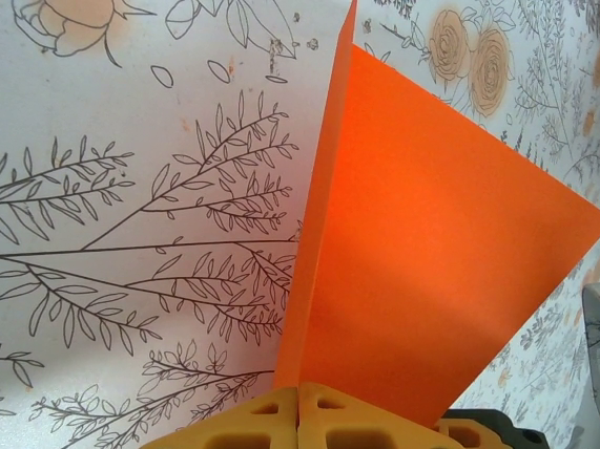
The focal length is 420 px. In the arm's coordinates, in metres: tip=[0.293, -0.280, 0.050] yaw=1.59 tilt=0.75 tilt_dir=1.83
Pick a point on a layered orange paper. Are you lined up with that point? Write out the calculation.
Layered orange paper: at (437, 240)
Where the gripper would land if lowered straight down: (206, 343)
Offset right in the image: about 0.044 m
Offset up in the image: about 0.031 m
Image right, in the arm's axes = (cos(yaw), sin(yaw)) = (cos(1.59), sin(1.59)) = (-0.019, 1.000)
Image up, in the arm's axes = (-sin(yaw), cos(yaw)) = (-1.000, -0.019)
Move = offset right * image right + offset up * image up = 0.044 * (-0.019, 1.000) + 0.031 * (-1.000, -0.019) = (-0.032, 0.043) m
Target = tip + move = (0.293, -0.280) + (-0.032, 0.043) = (0.261, -0.237) m
Distance to move = sqrt((-0.032)^2 + 0.043^2) = 0.054 m
Lined up (within 0.02 m)? 0.054 >= 0.02, so no
